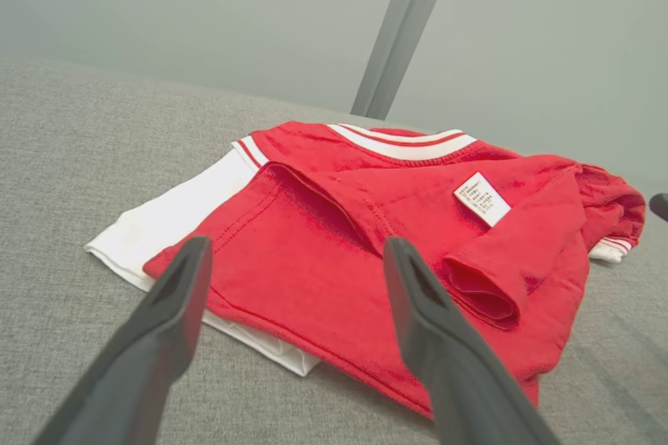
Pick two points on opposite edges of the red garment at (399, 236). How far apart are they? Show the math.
True size ≈ 19.7 cm
Edge pixels: (260, 169), (573, 320)
Size in pixels = √((573 − 260)² + (320 − 169)²) = 348 px
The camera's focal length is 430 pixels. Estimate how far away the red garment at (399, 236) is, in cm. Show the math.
Distance from the camera = focal length × true size ÷ size in pixels = 430 × 19.7 ÷ 348 = 24.3 cm
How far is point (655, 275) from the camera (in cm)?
32.2
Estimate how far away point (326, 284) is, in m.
0.21
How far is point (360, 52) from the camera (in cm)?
69.7
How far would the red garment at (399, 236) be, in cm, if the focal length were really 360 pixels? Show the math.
Distance from the camera = focal length × true size ÷ size in pixels = 360 × 19.7 ÷ 348 = 20.4 cm
